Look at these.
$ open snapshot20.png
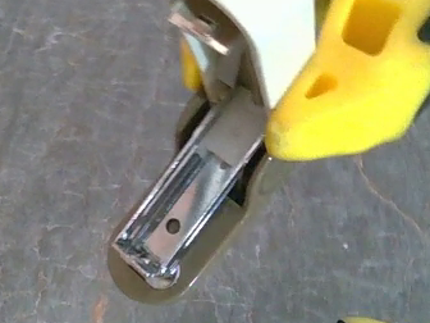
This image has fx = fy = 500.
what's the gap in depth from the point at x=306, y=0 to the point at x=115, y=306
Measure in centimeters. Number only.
17.9
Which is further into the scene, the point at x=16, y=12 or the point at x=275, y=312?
point at x=16, y=12
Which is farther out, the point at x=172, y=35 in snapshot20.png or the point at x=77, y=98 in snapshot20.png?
point at x=172, y=35 in snapshot20.png
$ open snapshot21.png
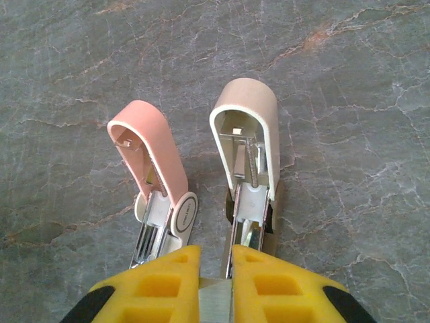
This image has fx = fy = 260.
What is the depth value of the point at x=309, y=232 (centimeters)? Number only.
13.8
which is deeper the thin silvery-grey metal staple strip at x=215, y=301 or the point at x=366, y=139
point at x=366, y=139
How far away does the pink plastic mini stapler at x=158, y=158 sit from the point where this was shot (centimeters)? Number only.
11.4
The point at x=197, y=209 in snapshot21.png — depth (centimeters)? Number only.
15.9
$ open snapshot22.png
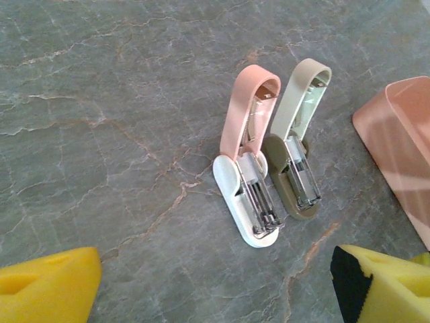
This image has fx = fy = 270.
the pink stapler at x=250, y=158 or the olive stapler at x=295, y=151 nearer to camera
pink stapler
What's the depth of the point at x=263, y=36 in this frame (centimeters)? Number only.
27.4
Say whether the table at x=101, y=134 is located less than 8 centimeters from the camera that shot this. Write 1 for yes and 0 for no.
0
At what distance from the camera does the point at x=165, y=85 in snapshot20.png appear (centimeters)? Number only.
38.0
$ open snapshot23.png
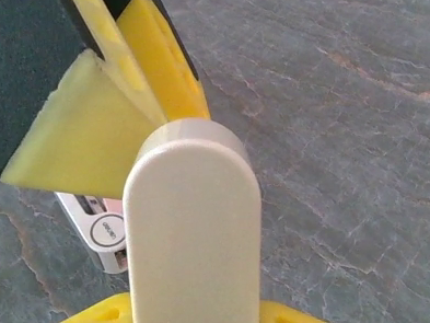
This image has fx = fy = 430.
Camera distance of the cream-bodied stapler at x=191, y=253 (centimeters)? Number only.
6.6
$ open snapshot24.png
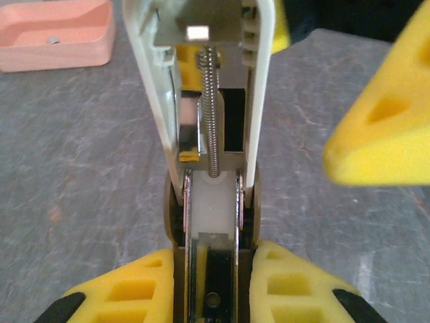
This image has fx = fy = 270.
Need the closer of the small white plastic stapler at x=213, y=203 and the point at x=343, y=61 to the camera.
small white plastic stapler at x=213, y=203
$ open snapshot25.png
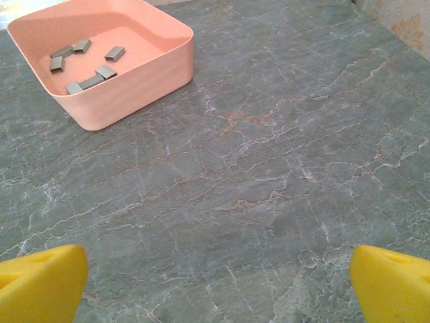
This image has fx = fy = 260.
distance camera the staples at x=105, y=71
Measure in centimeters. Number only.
27.1
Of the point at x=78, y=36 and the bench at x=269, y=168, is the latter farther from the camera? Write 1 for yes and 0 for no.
0
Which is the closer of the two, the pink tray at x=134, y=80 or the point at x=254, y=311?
point at x=254, y=311
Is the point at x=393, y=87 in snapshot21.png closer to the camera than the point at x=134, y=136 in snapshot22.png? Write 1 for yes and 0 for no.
1
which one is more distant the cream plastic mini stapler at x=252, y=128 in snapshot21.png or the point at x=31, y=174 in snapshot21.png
point at x=31, y=174 in snapshot21.png
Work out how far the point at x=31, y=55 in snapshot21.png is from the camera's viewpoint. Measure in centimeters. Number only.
24.4
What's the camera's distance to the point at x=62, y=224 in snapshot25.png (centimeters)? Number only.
17.4
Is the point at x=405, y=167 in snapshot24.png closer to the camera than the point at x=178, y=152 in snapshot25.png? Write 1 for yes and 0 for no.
1
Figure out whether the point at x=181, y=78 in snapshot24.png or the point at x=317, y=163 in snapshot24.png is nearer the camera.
point at x=181, y=78 in snapshot24.png
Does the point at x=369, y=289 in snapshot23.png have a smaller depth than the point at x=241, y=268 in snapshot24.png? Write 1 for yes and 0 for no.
0
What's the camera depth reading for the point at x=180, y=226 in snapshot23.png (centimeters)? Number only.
6.5
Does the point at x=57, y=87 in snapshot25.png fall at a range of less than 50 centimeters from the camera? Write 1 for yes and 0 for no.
1
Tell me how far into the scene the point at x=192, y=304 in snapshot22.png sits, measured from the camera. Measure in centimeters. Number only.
14.6
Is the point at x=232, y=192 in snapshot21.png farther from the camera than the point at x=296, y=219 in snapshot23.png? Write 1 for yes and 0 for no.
0
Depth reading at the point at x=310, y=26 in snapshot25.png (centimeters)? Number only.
31.8
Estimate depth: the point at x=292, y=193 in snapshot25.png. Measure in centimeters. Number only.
17.8
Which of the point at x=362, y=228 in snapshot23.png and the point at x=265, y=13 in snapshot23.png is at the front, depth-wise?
point at x=362, y=228 in snapshot23.png
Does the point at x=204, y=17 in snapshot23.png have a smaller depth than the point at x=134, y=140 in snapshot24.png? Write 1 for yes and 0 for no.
0
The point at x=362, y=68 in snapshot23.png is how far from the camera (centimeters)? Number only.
36.0
